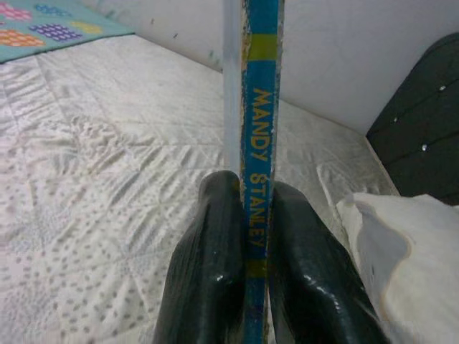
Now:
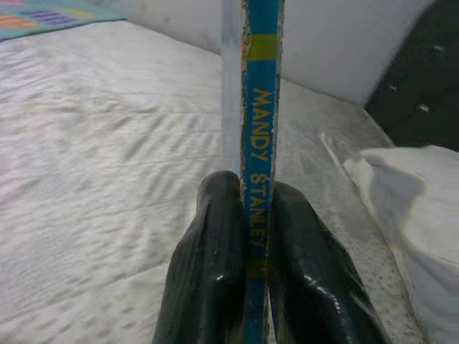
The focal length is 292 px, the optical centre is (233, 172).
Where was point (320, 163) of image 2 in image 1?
[313, 202]
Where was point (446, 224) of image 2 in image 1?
[426, 296]
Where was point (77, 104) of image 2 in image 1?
[72, 137]
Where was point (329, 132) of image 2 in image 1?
[327, 164]
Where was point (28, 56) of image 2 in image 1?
[30, 79]
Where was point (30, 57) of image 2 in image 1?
[32, 81]
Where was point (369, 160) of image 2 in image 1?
[360, 207]
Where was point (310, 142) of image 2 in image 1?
[304, 178]
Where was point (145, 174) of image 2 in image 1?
[131, 220]
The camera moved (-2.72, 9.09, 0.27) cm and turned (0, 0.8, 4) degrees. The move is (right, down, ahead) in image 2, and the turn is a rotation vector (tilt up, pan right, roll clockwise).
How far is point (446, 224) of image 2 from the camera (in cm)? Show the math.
In image 1: (426, 296)
Lens distortion: small
Without the rotation = (426, 296) rotated by (0, -0.8, -4) degrees = (428, 281)
Disparity in y = 281 - 224 = 57 px
Pixels from centre = 281 - 172 = 109 px
Depth = (focal length * move down - pixels from centre * move ahead) / disparity = (292 * 9.09 - 109 * 0.27) / 57 = (2654.28 - 29.43) / 57 = 2624.85 / 57 = 46.0 cm
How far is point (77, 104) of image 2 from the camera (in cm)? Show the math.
In image 1: (72, 137)
Lens distortion: small
Without the rotation = (72, 137) rotated by (0, -0.8, -4) degrees = (65, 148)
Disparity in y = 148 - 104 = 44 px
Pixels from centre = 148 - 172 = -24 px
Depth = (focal length * move down - pixels from centre * move ahead) / disparity = (292 * 9.09 - (-24) * 0.27) / 44 = (2654.28 - (-6.48)) / 44 = 2660.76 / 44 = 60.5 cm
